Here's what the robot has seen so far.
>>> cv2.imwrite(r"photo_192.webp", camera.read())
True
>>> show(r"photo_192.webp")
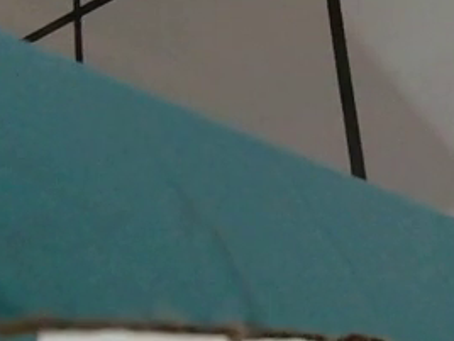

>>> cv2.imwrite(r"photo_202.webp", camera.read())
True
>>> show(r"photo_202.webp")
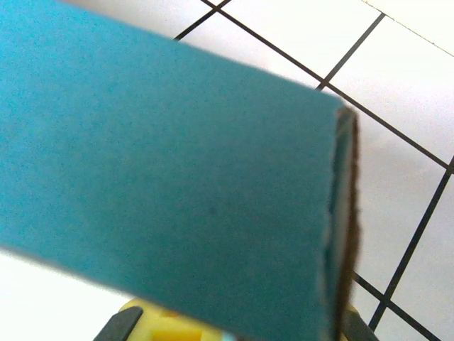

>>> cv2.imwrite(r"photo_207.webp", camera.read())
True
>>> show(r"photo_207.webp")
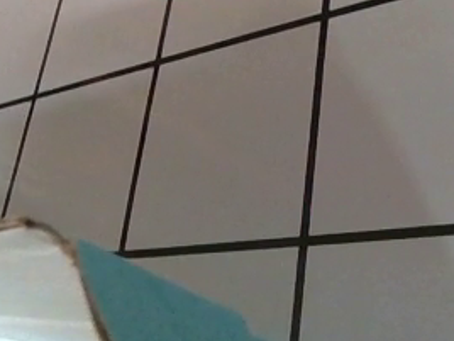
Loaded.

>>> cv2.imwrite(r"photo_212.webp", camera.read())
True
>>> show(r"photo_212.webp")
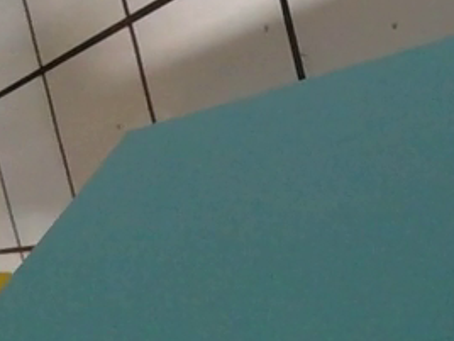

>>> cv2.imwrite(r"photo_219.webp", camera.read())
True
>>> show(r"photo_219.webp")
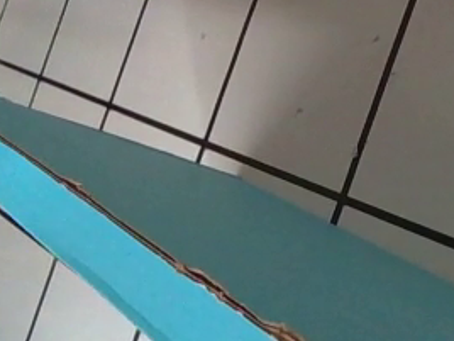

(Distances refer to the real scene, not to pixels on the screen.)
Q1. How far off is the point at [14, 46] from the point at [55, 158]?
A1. Looks like 0.404 metres.

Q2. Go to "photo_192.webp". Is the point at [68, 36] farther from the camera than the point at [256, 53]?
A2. Yes.

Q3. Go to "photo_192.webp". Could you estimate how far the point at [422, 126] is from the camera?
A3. Looks like 0.151 metres.

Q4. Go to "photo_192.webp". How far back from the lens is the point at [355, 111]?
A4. The depth is 0.164 metres.

